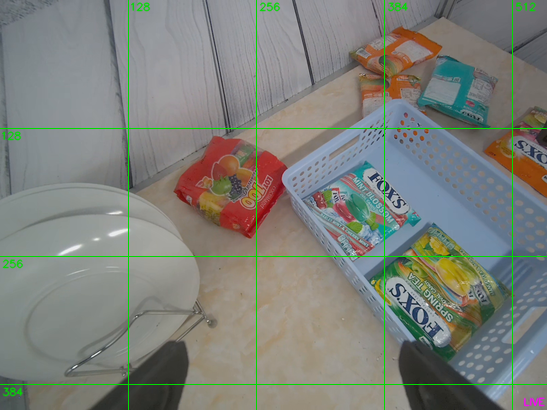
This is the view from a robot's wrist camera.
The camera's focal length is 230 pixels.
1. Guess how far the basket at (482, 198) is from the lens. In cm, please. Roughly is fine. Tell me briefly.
The basket at (482, 198) sits 33 centimeters from the camera.
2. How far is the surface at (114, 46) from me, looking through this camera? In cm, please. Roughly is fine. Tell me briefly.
The surface at (114, 46) is at a depth of 34 centimeters.
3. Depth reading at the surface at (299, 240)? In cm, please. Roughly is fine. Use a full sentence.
The surface at (299, 240) appears at a camera distance of 37 centimeters.
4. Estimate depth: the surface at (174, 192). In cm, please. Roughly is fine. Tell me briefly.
The surface at (174, 192) sits 41 centimeters from the camera.
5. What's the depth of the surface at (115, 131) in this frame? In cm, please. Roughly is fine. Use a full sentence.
The distance between the lens and the surface at (115, 131) is 40 centimeters.
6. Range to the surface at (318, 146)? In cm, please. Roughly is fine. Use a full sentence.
The camera is separated from the surface at (318, 146) by 46 centimeters.
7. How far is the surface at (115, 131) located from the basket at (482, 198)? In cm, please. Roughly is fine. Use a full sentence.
The 3D distance between the surface at (115, 131) and the basket at (482, 198) comes to 59 centimeters.
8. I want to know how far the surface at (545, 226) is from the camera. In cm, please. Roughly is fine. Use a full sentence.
The distance from the camera to the surface at (545, 226) is 28 centimeters.
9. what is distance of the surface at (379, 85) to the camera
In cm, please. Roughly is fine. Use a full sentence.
From where the picture was taken, the surface at (379, 85) is about 48 centimeters away.
